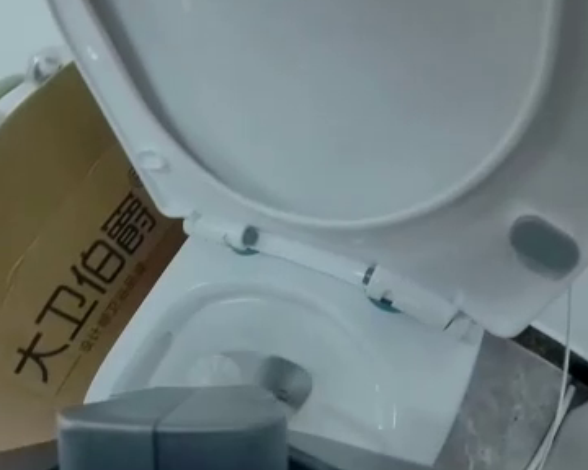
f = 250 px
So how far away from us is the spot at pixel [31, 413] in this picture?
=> 17.1 centimeters, roughly.
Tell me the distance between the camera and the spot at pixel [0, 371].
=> The spot at pixel [0, 371] sits about 14.1 centimeters away.
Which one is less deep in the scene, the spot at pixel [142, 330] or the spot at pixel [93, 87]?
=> That's the spot at pixel [93, 87].
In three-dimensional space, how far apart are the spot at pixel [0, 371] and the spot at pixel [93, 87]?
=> Straight line: 38.7 centimeters.
